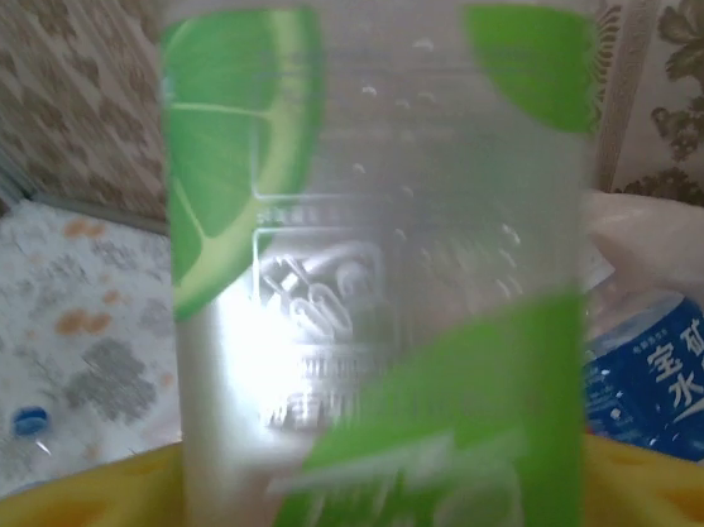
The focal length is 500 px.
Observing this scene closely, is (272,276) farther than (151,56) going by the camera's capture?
No

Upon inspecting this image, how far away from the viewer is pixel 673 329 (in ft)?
0.56

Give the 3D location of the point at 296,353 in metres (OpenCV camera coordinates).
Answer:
(-0.007, 0.012, 0.066)

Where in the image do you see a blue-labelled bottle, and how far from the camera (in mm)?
(669, 375), 165 mm

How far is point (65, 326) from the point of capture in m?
0.62

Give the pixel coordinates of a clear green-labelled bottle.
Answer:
[373,287]

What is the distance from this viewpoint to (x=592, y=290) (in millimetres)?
193

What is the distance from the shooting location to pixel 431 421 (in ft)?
0.21

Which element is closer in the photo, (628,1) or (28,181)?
(628,1)

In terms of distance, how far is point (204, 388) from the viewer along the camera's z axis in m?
0.07

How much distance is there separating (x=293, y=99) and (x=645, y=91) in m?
0.31

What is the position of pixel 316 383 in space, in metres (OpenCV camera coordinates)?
(-0.005, 0.016, 0.066)

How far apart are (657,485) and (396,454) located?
38 millimetres

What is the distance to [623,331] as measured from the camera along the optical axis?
0.582 feet

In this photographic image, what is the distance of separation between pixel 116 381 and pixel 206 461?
552mm

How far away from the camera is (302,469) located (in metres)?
0.07

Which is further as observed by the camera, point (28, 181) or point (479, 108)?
point (28, 181)

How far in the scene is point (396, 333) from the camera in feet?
0.21

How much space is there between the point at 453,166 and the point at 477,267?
0.01 meters
